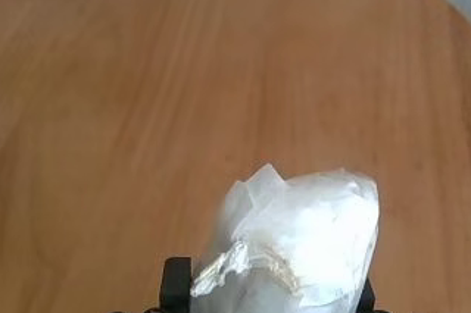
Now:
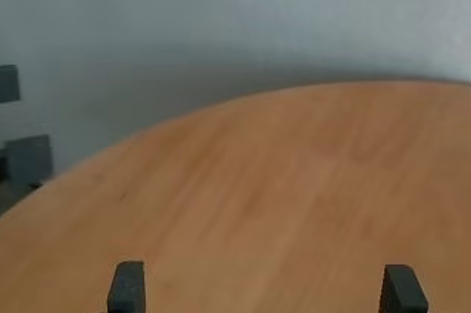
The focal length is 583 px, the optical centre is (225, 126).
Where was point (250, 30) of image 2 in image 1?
out of view
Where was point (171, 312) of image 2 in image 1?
out of view
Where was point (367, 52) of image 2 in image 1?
out of view
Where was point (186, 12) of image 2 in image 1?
out of view
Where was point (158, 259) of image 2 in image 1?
out of view
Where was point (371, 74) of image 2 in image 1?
out of view
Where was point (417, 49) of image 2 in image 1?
out of view
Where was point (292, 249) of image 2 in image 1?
out of view
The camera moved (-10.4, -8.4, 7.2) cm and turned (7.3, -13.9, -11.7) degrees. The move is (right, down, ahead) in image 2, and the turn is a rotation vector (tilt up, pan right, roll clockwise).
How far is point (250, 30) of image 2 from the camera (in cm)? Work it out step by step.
Same point in image 1: out of view, so can't triangulate
Depth ≈ 63.9 cm
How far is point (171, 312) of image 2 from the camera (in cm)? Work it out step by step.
Same point in image 1: out of view, so can't triangulate
Depth ≈ 35.7 cm
